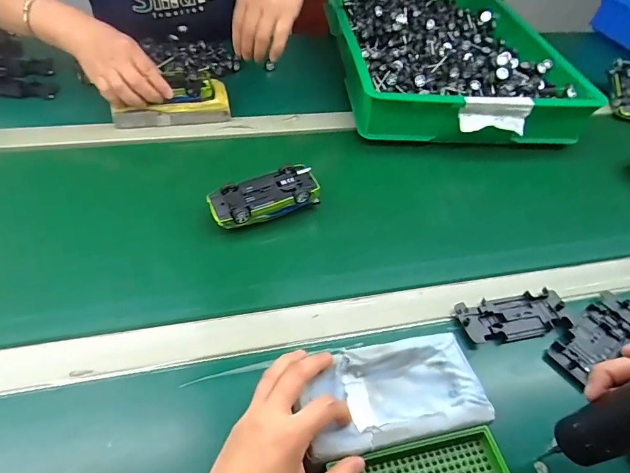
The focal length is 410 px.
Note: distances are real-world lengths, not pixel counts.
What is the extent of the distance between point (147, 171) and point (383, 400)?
50.4cm

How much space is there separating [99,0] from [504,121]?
0.70 m

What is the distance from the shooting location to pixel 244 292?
72.3cm

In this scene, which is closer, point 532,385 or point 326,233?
point 532,385

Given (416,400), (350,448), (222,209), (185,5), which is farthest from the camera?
(185,5)

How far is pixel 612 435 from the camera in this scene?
0.908 ft

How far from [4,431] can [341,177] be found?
539 millimetres

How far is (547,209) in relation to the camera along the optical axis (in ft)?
2.35

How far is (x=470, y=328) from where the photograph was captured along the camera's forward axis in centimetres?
41.4

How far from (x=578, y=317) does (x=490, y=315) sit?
98 millimetres

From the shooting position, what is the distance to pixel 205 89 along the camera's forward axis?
1.967ft

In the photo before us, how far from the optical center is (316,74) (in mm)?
749

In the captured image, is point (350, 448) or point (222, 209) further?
point (222, 209)

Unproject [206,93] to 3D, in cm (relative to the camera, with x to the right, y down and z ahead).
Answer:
(-16.0, -21.1, 60.1)

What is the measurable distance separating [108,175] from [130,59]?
18.2cm

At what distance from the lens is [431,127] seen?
61.1 centimetres

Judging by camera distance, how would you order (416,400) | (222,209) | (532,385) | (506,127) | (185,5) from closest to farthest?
(416,400), (532,385), (222,209), (506,127), (185,5)

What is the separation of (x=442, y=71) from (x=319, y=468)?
0.62 m

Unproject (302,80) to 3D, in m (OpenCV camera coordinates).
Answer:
(-0.023, -0.283, 0.747)

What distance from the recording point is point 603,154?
2.148 ft

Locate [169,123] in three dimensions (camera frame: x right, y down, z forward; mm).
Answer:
(-211, -163, 590)

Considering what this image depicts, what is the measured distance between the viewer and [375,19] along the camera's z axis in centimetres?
76.0
